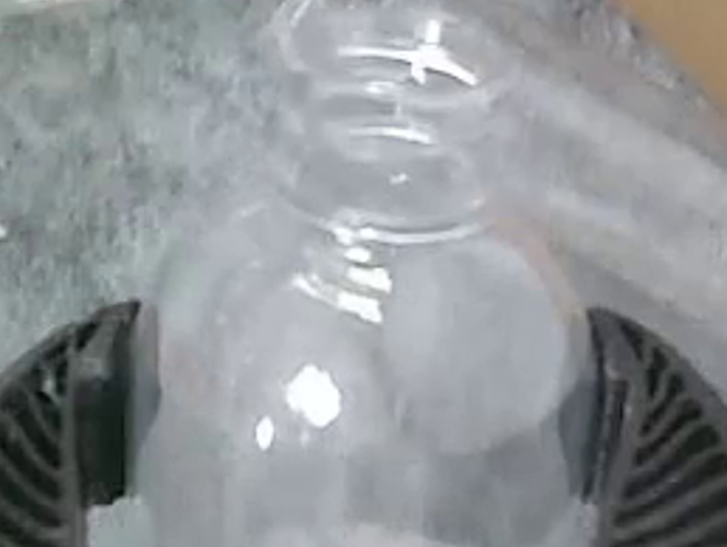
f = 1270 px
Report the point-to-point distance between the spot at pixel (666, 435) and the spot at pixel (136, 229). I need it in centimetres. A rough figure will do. ~14 centimeters
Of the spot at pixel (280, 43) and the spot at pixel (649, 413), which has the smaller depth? the spot at pixel (649, 413)
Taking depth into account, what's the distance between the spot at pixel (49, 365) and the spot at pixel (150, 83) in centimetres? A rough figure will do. ~13 centimeters
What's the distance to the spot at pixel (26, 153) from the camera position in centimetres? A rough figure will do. ~24 centimeters
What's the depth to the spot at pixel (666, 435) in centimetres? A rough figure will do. ~12 centimeters
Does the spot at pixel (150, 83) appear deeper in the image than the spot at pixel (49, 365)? yes
